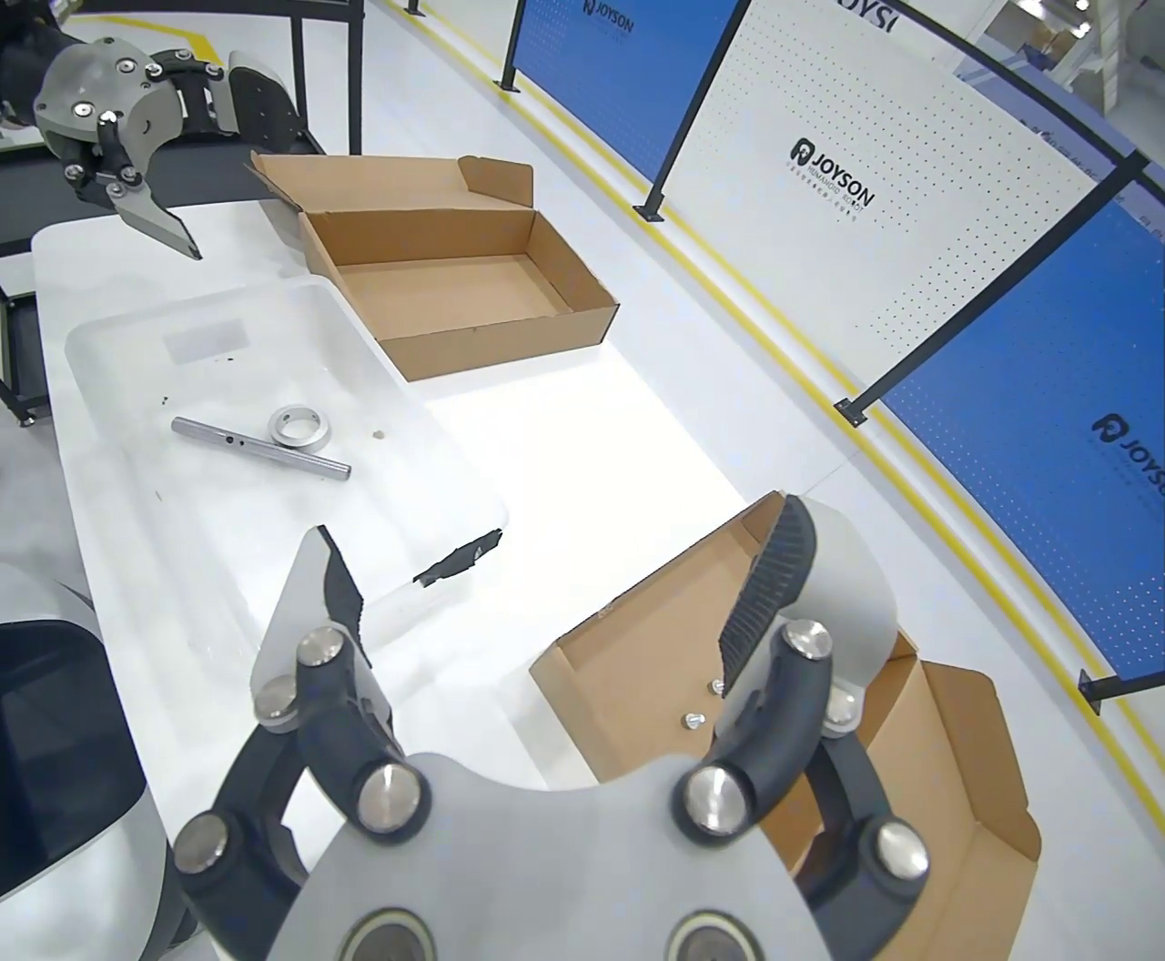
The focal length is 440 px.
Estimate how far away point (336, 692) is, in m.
0.073
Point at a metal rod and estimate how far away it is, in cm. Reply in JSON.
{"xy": [244, 445], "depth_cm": 37.3}
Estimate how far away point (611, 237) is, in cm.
194.5
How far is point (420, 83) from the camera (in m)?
2.174
